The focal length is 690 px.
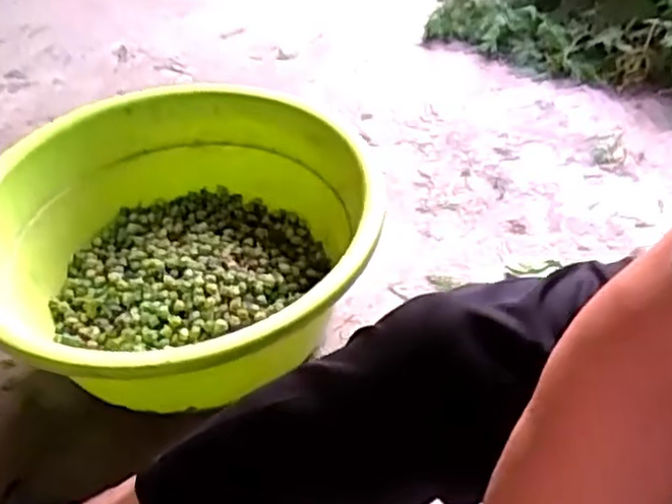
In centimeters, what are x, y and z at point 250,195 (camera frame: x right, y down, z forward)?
(-11.6, -7.6, 93.4)

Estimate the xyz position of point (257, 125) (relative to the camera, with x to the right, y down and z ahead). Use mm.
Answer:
(-100, -162, 884)

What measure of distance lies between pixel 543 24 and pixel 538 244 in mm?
545

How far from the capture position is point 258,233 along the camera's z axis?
0.868 meters

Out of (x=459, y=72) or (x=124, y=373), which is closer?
(x=124, y=373)

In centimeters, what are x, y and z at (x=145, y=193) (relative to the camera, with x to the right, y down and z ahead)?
(-25.3, -7.8, 92.0)

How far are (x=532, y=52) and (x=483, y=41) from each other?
95mm

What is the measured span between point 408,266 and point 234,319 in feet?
0.840

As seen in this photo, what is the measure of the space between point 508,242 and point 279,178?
32.3 cm

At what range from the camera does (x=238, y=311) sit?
771 mm

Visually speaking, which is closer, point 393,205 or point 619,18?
point 393,205

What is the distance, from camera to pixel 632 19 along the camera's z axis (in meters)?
1.198

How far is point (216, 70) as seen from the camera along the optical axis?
131.2cm

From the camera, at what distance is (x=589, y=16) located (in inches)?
49.19

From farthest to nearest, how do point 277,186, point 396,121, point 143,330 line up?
1. point 396,121
2. point 277,186
3. point 143,330

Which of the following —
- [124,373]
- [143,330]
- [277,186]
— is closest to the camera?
[124,373]

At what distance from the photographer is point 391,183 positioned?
1033 mm

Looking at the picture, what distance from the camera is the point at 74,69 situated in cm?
131.2

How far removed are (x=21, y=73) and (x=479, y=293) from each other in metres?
1.193

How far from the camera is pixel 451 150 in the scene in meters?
1.085

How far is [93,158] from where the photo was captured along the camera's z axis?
0.866 meters

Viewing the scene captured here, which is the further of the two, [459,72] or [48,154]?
[459,72]

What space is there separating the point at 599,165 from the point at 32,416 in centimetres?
85.1
